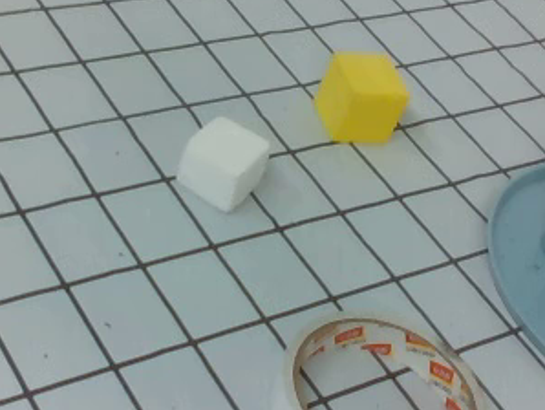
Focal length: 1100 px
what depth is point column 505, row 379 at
514 millimetres
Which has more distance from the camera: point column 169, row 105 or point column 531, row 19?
point column 531, row 19
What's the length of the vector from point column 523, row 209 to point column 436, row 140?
65 millimetres
